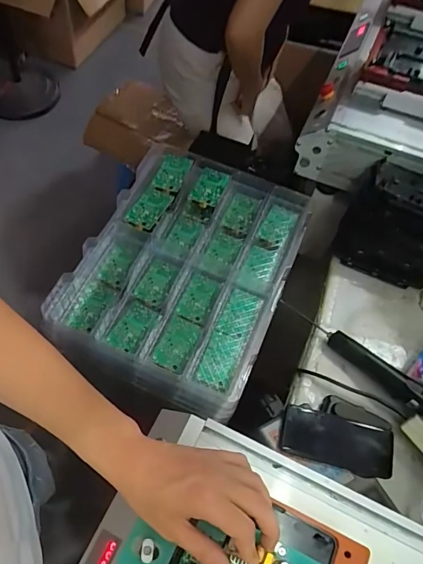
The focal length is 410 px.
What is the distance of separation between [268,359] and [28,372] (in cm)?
114.1

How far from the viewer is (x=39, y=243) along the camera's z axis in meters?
2.565

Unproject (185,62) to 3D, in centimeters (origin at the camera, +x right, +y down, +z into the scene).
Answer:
(-7.0, -50.4, 106.8)

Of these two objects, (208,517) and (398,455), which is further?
(398,455)

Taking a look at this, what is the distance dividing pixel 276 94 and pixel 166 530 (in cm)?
124.5

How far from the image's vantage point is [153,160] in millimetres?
886

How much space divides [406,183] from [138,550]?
734 mm

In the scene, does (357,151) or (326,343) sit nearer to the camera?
(326,343)

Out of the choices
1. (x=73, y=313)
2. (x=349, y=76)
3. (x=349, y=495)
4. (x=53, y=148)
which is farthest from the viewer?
(x=53, y=148)

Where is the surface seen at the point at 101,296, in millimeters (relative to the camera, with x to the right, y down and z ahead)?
(-200, 30, 733)

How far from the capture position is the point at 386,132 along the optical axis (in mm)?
846

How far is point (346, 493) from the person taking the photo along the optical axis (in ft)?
1.532

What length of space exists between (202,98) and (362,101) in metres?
0.447

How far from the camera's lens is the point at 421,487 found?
0.607 meters

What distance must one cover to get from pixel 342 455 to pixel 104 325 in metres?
0.425

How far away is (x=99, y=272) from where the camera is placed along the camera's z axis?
0.760 meters

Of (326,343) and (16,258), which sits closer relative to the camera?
(326,343)

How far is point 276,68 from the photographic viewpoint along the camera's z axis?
4.602 ft

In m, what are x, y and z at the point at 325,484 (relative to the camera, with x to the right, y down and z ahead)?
(0.133, 0.239, 0.471)

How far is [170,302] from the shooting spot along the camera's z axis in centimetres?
73.1

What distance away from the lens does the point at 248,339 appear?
0.732 meters

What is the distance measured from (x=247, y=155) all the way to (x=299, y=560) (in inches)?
35.60

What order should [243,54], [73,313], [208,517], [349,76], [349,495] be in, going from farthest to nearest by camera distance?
1. [243,54]
2. [349,76]
3. [73,313]
4. [349,495]
5. [208,517]
